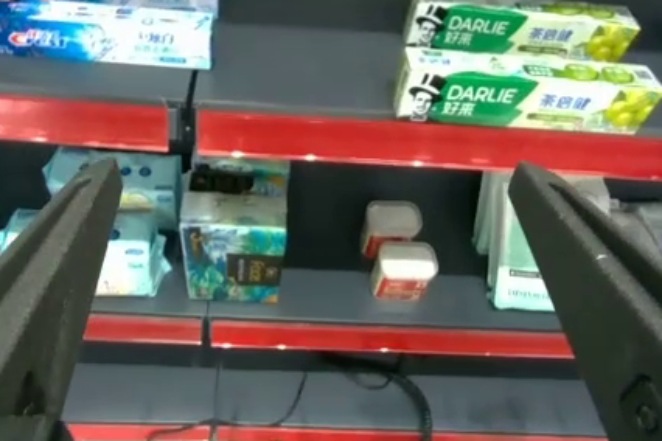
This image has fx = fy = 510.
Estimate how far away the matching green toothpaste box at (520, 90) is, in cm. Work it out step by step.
Physical size ≈ 22.0 cm
Edges: (398, 82), (660, 100)
Apparent size = √((660 - 398)² + (100 - 82)²) = 263 px
Depth = focal length · physical size / apparent size = 510 · 22.0 / 263 = 42.7 cm
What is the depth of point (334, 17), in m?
0.550
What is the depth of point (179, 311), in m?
0.745
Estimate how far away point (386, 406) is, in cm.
105.6
